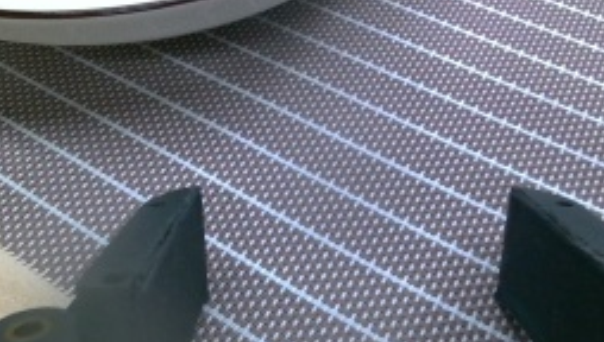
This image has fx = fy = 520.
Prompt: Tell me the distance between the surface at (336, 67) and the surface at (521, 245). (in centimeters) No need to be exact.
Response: Roughly 7 centimeters.

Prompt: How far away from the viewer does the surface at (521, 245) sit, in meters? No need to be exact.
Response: Around 0.09 meters.

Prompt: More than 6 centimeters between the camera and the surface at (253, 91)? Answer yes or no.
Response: yes

